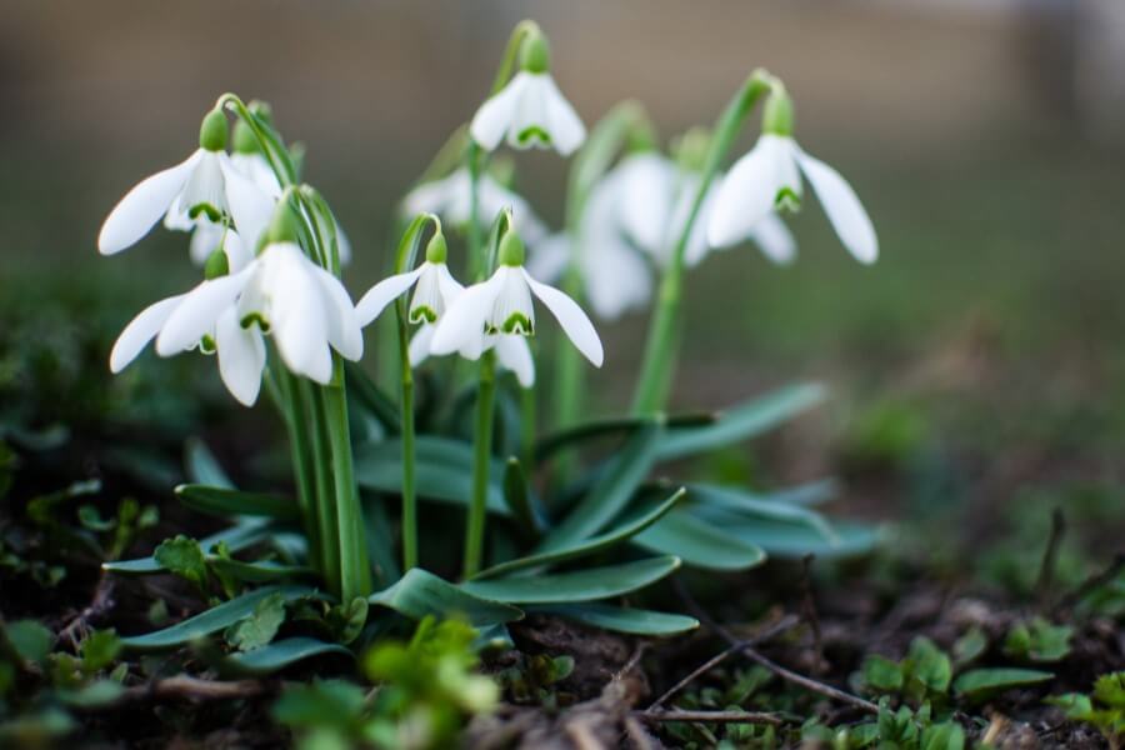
From one end to the other, the snowdrop flower at (190,195) is roughly 4cm.
The real-world length of the white petal at (841,208) comes to approximately 3cm.
